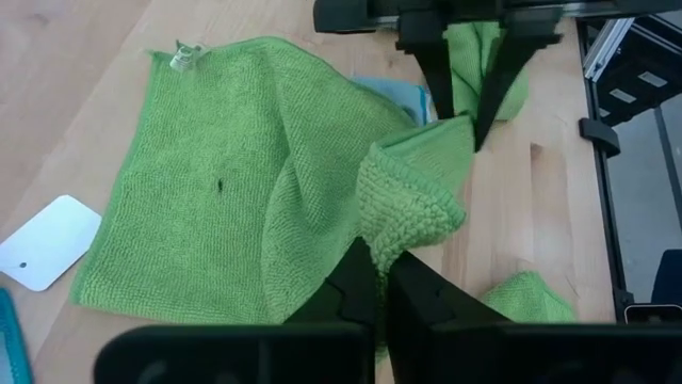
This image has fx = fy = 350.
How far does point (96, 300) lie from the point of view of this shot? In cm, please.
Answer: About 18.7 centimetres
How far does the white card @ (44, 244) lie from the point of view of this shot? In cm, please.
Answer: About 19.5 centimetres
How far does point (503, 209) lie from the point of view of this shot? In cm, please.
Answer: About 31.5 centimetres
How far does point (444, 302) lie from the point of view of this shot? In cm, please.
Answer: About 6.5 centimetres
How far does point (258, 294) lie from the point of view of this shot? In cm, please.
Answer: About 20.9 centimetres
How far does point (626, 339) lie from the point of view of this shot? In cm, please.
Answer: About 3.5 centimetres
